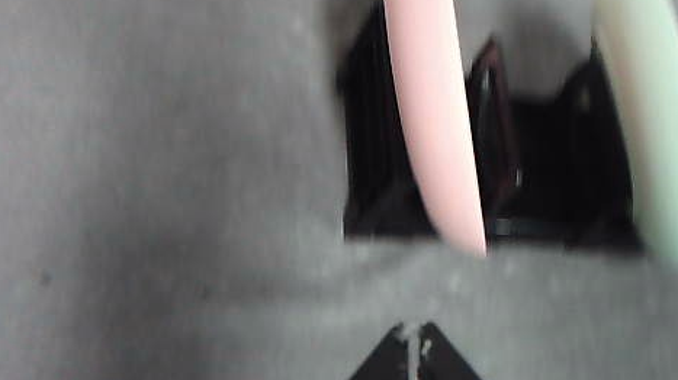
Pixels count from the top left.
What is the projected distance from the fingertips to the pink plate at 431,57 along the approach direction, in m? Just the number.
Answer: 0.167
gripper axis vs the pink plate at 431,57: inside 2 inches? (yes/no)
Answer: yes
